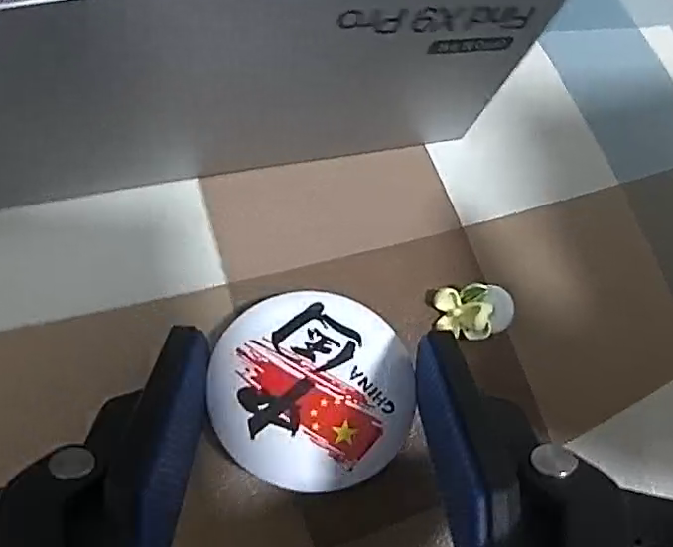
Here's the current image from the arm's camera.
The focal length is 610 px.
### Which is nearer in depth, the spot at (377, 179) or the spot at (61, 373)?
The spot at (61, 373).

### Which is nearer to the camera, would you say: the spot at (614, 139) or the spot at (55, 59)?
The spot at (55, 59).

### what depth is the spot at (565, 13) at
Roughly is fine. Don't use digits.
Twenty-one centimetres.

